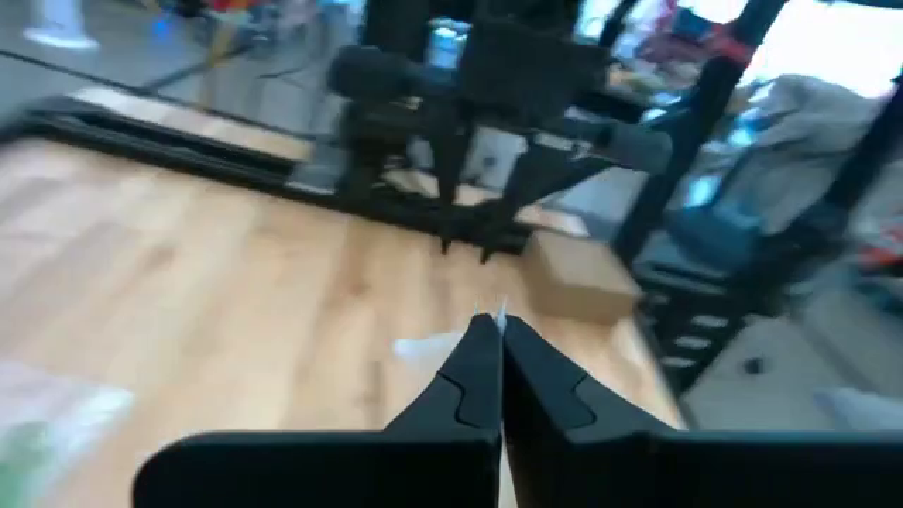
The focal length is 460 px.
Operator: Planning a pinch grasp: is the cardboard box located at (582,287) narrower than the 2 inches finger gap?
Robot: no
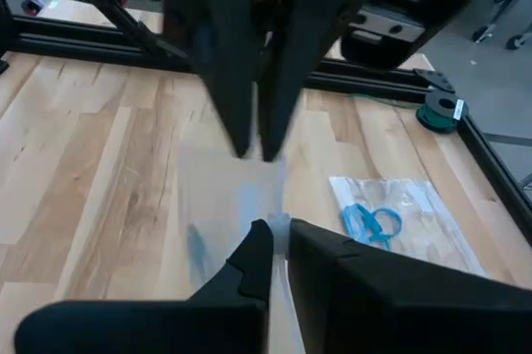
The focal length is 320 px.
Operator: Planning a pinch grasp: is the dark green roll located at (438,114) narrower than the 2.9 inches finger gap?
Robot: yes
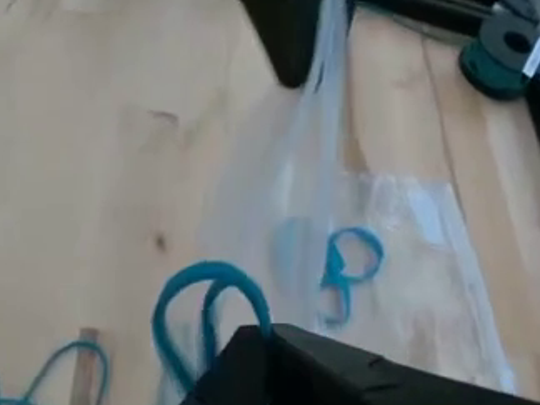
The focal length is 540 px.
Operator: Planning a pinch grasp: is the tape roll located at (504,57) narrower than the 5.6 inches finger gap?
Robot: yes
